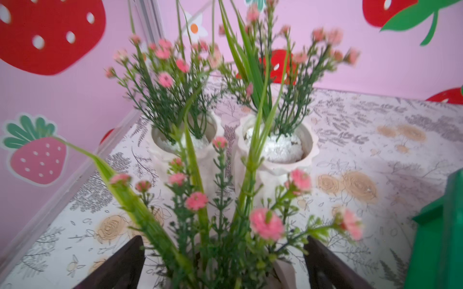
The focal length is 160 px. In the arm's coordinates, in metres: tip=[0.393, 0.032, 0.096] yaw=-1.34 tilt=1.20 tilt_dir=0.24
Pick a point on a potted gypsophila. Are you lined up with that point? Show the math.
Potted gypsophila: pixel (163, 79)
Spot straight below the gripper: (227, 266)
Gap right in the image ≈ -0.041 m
Gap up in the image ≈ 0.083 m
Image right, in the arm's axes = (cos(yaw), sin(yaw)) = (cos(-1.34), sin(-1.34)) = (0.229, -0.973)
Image up, in the arm's axes = (-sin(yaw), cos(yaw)) = (0.973, 0.229)
Move = gap right × image right + gap up × image up = -0.041 × (0.229, -0.973) + 0.083 × (0.973, 0.229) = (0.071, 0.059) m
New position = tip + move = (0.393, 0.032) + (0.071, 0.059) = (0.464, 0.091) m
Distance to move = √(0.071² + 0.059²) = 0.092 m
Lined up (within 0.02 m)? 0.092 ≥ 0.02, so no
